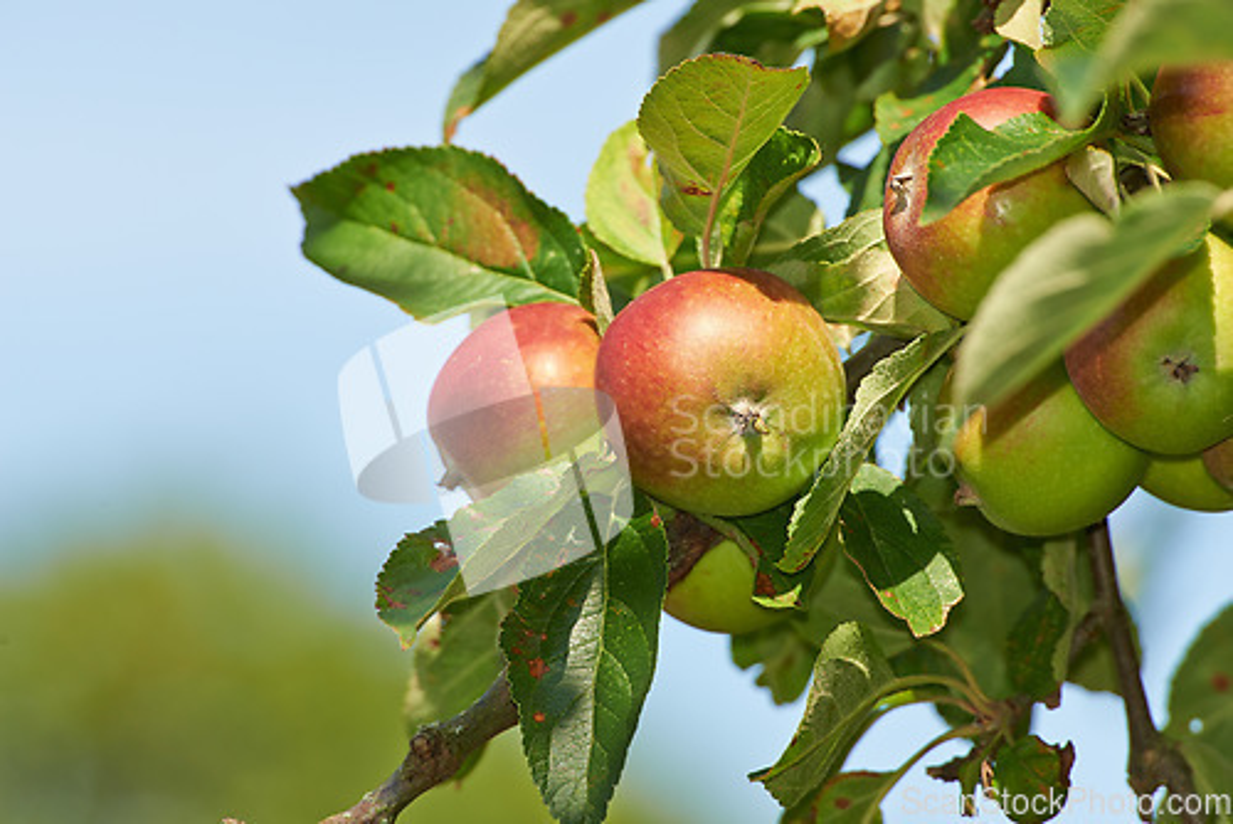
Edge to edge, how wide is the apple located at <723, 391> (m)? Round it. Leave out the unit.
0.06

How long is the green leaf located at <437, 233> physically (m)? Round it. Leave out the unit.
0.08

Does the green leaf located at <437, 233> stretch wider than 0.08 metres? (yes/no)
no

